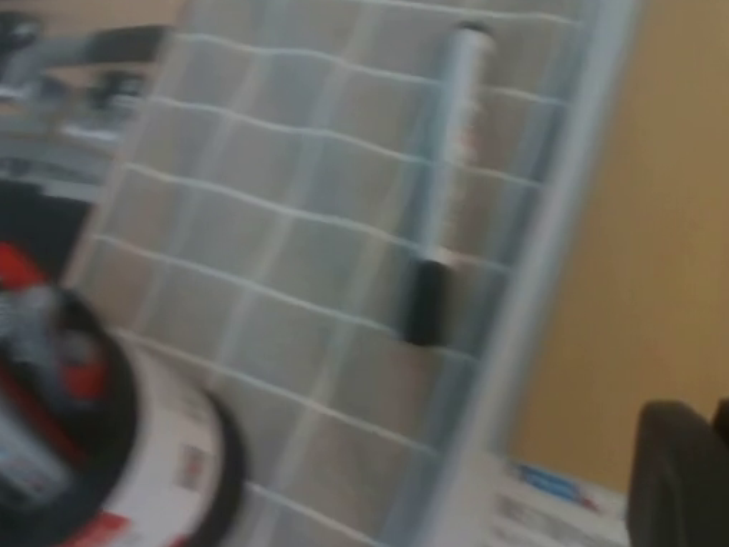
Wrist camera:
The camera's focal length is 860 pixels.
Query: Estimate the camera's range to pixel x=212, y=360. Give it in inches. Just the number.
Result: 14.3
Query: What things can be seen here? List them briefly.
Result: a marker-like stick, a round container with things in it, a flat brown panel, a gridded surface
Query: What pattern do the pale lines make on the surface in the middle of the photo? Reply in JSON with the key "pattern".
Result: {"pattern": "grid"}
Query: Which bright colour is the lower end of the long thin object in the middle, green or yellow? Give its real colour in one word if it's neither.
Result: Black
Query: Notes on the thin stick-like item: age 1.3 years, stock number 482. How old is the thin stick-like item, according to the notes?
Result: 1.3 years
